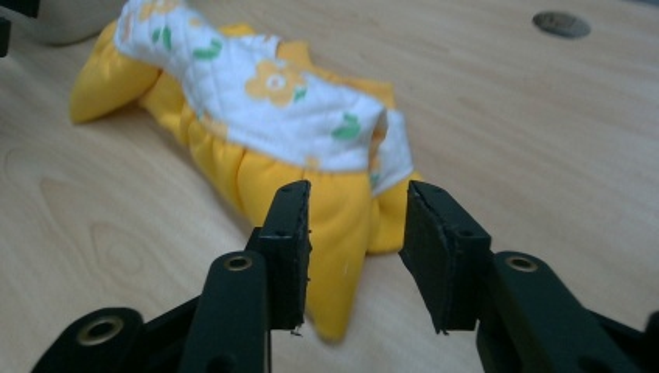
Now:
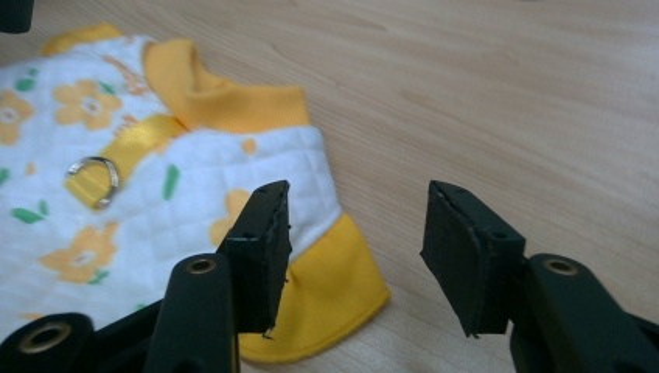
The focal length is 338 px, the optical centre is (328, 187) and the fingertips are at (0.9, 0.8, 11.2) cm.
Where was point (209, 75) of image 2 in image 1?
[321, 69]
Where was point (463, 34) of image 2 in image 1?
[510, 61]
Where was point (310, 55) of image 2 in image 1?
[389, 64]
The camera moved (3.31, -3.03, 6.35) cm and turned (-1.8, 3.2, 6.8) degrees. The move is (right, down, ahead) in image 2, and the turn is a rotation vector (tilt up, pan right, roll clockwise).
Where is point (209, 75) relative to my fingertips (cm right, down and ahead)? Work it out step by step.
Match in image 1: (321, 69)
Lens distortion: small
With the camera's turn undone = (321, 69) rotated by (1.8, -3.2, -6.8) degrees = (287, 59)
Shift in x = 287 − 209 = 78 px
Pixels from centre = 287 − 328 = -41 px
Depth = (focal length × move right − pixels from centre × move ahead) ÷ shift = (338 × 3.31 − (-41) × 6.35) ÷ 78 = (1118.78 − (-260.35)) ÷ 78 = 1379.13 ÷ 78 = 17.7 cm
Right of the camera = (x − centre x) × depth ÷ focal length = (209 − 328) × 17.7 ÷ 338 = -6.2 cm
Down from the camera = (y − centre y) × depth ÷ focal length = (75 − 187) × 17.7 ÷ 338 = -5.9 cm
Offset = (right, down, depth) − fingertips = (-6.2, -5.9, 17.7) − (0.9, 0.8, 11.2) = (-7.1, -6.7, 6.5) cm
Between the fingers? no
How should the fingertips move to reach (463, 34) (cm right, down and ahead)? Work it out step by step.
Match in image 1: (510, 61)
Lens distortion: small
With the camera's turn undone = (510, 61) rotated by (1.8, -3.2, -6.8) degrees = (472, 33)
Shift in x = 472 − 463 = 9 px, too small to triangulate
Estimated depth ≈ 21.1 cm
Right of the camera = (x − centre x) × depth ÷ focal length = (463 − 328) × 21.1 ÷ 338 = 8.4 cm
Down from the camera = (y − centre y) × depth ÷ focal length = (34 − 187) × 21.1 ÷ 338 = -9.6 cm
Offset = (right, down, depth) − fingertips = (8.4, -9.6, 21.1) − (0.9, 0.8, 11.2) = (7.5, -10.4, 9.9) cm
Between the fingers? no
